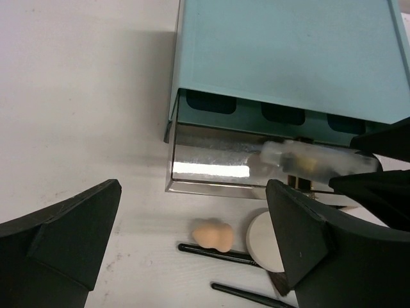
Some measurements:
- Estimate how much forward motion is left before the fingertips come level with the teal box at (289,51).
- About 20.7 centimeters.
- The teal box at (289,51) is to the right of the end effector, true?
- Yes.
